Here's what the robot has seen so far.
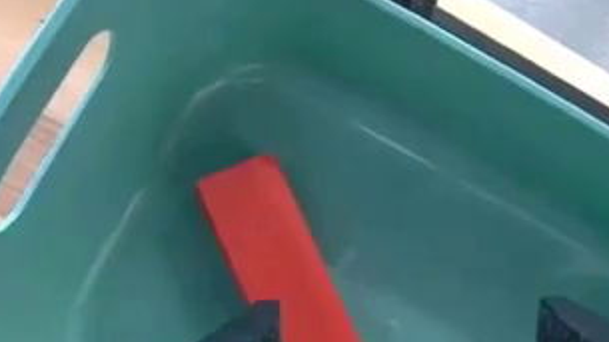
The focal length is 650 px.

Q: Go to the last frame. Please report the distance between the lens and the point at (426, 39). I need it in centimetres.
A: Roughly 17.5 cm.
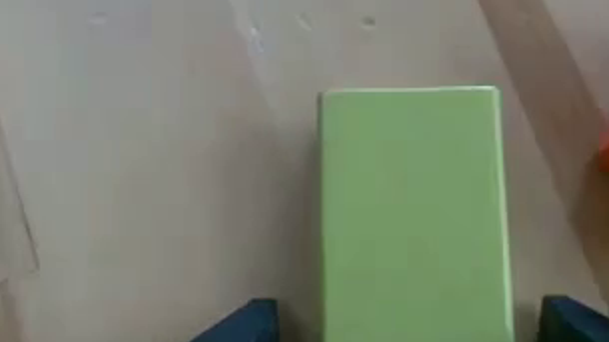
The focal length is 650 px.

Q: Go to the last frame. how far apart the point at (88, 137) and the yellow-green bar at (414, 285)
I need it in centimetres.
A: Somewhere around 6.5 cm.
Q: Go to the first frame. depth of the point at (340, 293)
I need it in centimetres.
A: Its depth is about 20.6 cm.
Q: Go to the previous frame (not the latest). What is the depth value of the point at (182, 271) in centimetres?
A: It's about 19.8 cm away.
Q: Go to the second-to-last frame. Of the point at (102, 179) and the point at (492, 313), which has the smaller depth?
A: The point at (102, 179), I think.
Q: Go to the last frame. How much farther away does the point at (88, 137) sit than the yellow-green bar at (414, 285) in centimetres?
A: Just about 3.1 cm.
